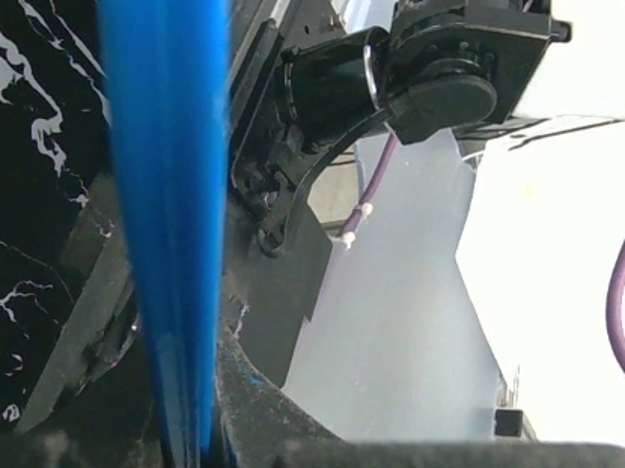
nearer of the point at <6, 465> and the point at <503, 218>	The point at <6, 465>.
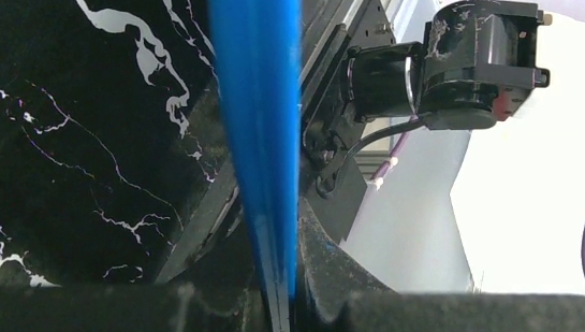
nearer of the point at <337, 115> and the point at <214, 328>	The point at <214, 328>.
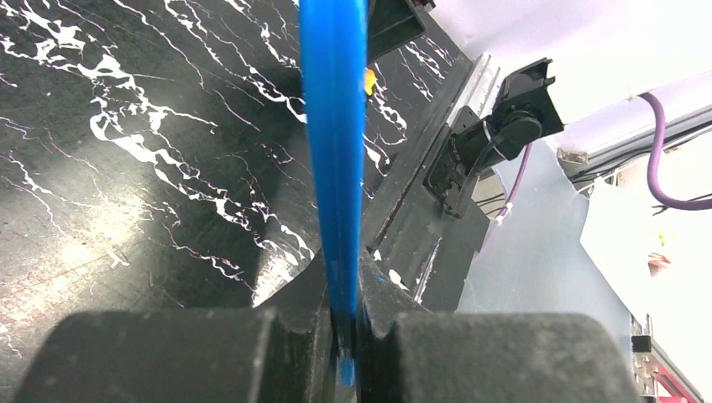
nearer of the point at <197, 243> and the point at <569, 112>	The point at <197, 243>.
